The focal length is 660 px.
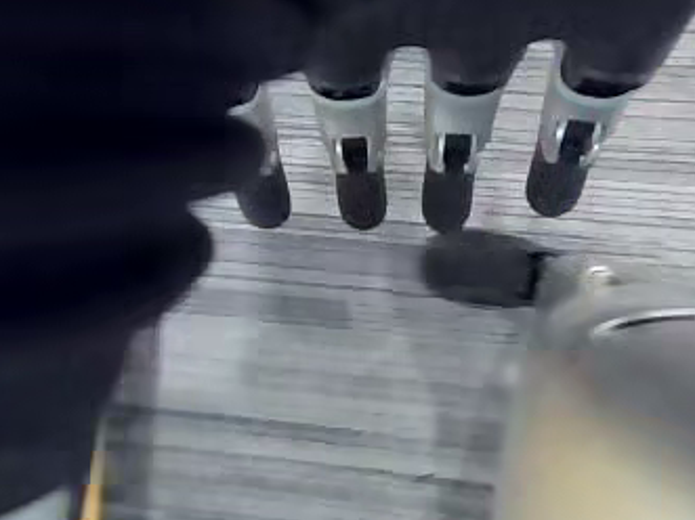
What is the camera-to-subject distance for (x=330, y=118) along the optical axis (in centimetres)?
15.9

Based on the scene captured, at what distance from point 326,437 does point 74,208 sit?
0.546 m

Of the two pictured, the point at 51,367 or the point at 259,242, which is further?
the point at 259,242

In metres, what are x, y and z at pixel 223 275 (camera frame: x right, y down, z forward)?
(-0.111, 0.014, 0.595)

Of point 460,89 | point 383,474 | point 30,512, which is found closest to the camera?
point 30,512

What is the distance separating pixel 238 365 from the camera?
0.593 metres

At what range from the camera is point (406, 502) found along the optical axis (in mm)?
579

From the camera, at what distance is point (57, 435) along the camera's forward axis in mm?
74

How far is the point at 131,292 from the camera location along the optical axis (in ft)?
0.216

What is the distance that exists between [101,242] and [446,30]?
7.0 centimetres

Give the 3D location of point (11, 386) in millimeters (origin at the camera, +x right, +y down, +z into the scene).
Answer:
(-32, 12, 64)

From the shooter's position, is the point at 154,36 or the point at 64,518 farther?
the point at 64,518

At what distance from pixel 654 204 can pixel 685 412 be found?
1.507 feet

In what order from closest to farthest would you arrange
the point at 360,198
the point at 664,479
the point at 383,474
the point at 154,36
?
the point at 154,36 → the point at 664,479 → the point at 360,198 → the point at 383,474

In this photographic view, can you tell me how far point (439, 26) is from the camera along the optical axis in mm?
107

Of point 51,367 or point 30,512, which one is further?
point 30,512

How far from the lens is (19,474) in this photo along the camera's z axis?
7.6 centimetres

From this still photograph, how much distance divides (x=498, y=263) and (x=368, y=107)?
431 mm

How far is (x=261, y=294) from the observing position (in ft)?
1.935

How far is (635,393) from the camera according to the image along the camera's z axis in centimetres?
14.0

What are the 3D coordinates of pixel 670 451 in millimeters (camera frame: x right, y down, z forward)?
(61, 37, 124)

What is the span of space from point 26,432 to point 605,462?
0.113 meters

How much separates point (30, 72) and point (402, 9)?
6.0 cm
